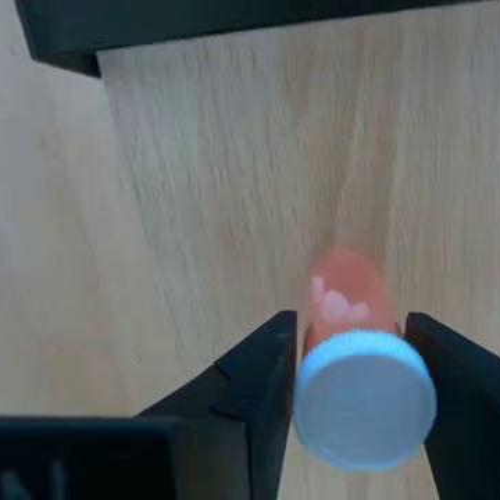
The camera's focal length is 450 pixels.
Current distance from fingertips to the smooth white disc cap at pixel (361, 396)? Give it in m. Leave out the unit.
0.028
